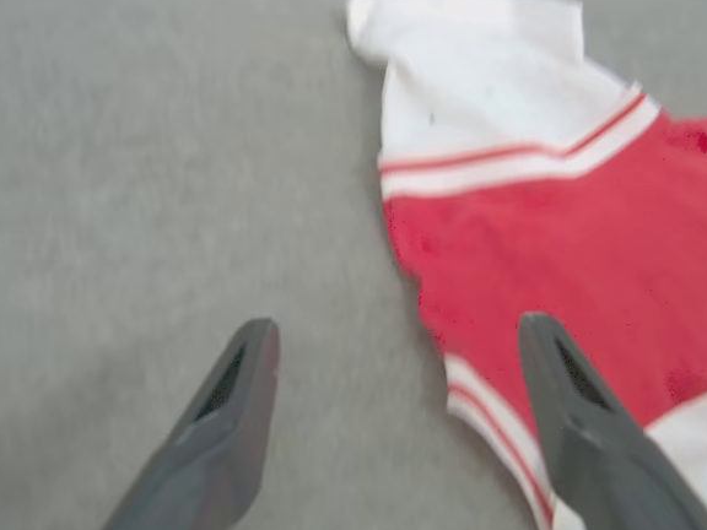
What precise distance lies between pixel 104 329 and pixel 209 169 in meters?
0.071

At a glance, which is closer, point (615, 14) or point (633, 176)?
point (633, 176)

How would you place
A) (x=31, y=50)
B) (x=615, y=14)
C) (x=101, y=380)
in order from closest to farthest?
(x=101, y=380)
(x=31, y=50)
(x=615, y=14)

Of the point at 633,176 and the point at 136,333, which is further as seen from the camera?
the point at 633,176

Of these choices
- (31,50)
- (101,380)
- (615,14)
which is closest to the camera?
(101,380)

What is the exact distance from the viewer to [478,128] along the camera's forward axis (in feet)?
0.859

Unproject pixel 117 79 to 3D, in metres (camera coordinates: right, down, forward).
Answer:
(-0.094, -0.075, 0.247)

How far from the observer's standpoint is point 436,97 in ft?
0.867

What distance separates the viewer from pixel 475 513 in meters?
0.184

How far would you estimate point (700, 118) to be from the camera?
1.077 feet

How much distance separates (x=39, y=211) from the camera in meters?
0.207

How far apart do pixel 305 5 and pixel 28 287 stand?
0.188m

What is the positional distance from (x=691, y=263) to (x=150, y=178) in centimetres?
23.3

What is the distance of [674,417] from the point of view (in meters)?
0.217

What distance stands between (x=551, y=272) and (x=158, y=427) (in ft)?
0.497

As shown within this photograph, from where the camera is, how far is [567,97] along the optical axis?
0.935 feet

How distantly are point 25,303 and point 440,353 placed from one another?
130mm

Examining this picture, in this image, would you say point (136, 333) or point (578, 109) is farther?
point (578, 109)

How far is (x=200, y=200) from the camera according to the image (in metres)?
0.222

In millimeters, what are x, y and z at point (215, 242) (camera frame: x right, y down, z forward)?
(-47, -8, 213)

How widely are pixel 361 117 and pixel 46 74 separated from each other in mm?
125

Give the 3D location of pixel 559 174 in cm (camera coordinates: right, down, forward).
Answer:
(9.3, -4.1, 26.5)

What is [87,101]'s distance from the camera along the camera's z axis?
23.7 cm
